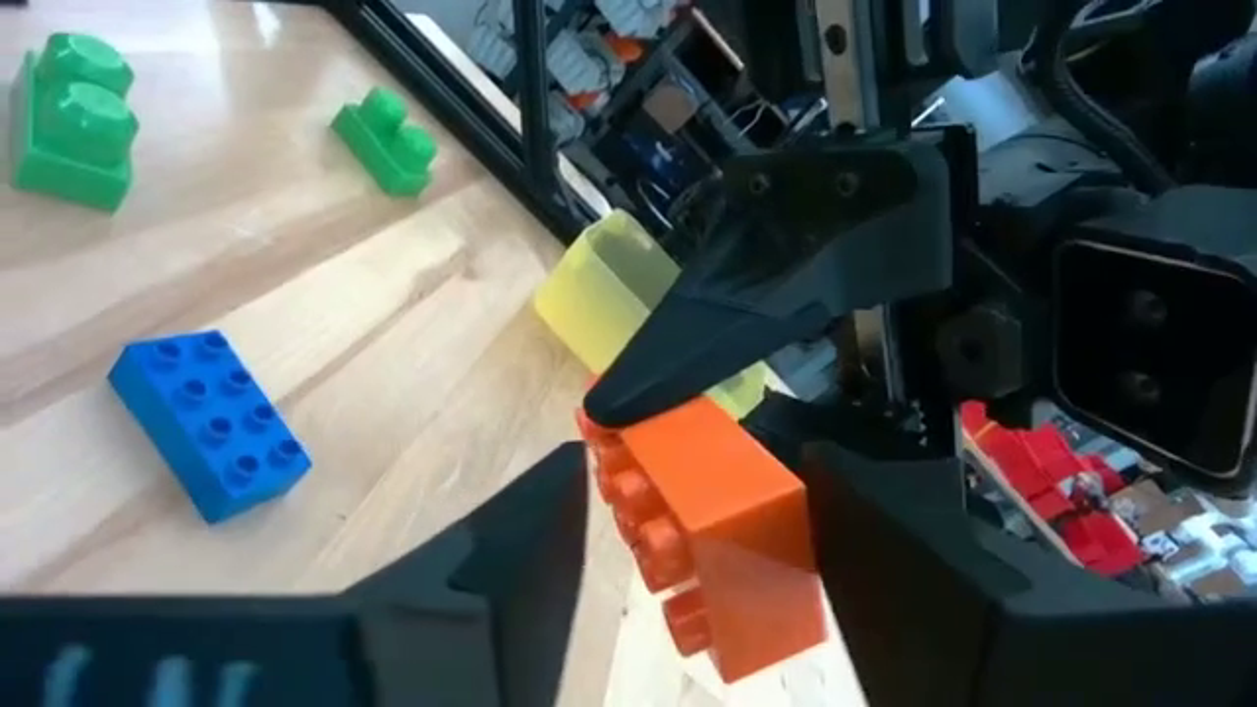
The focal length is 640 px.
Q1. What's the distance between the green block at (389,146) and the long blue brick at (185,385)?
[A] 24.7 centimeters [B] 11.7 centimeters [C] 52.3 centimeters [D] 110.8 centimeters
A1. [A]

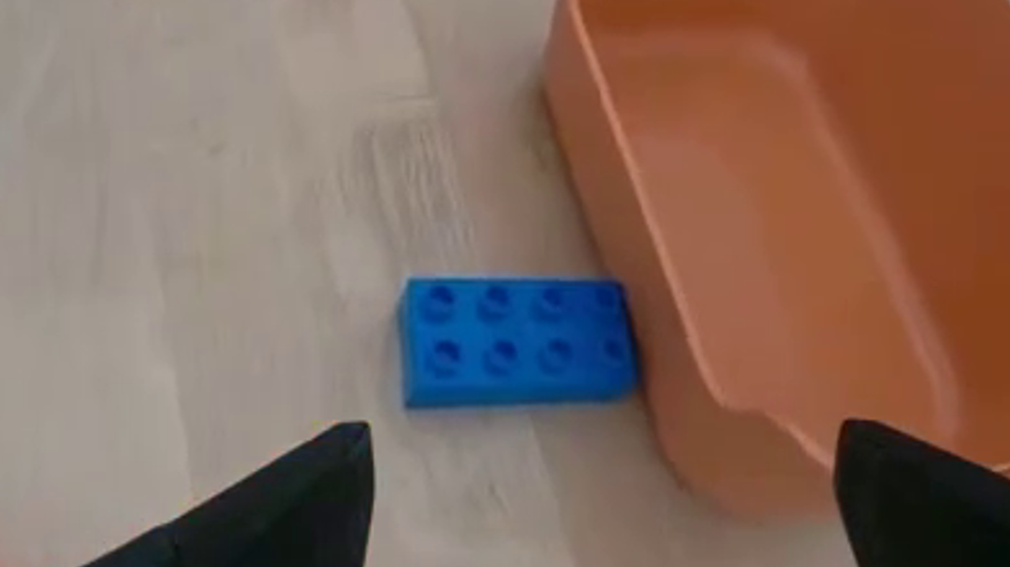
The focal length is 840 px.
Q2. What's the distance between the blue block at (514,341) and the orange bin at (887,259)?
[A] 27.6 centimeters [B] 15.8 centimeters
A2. [B]

